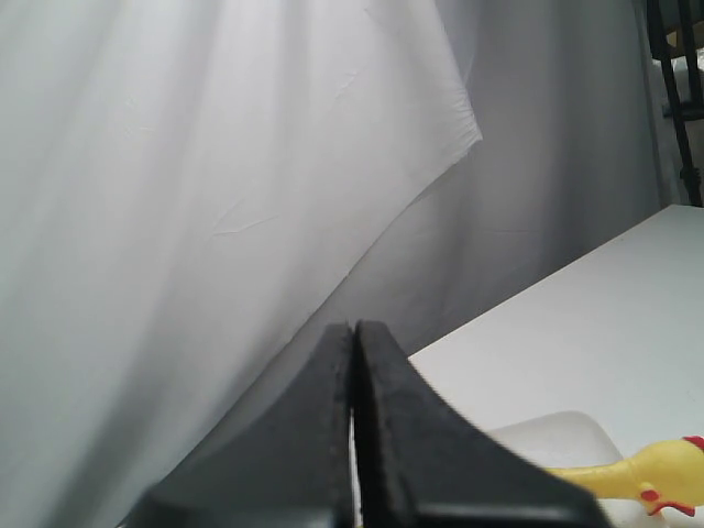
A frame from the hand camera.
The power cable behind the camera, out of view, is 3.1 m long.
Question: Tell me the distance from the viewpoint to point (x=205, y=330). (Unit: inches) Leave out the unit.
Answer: 32.3

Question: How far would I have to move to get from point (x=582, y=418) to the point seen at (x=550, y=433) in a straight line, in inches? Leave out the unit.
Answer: 1.4

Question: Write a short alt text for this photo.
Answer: A dark gripper points toward a yellow and red object on a white surface, with pale sheets hanging behind.

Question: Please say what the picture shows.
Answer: The picture shows dark gripper fingers in front of a white tabletop, where a yellow item with red parts lies by a pale tray-like object, and whitish cloth hangs behind.

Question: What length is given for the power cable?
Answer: 3.1 m

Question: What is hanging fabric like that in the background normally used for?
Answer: Screening off an area

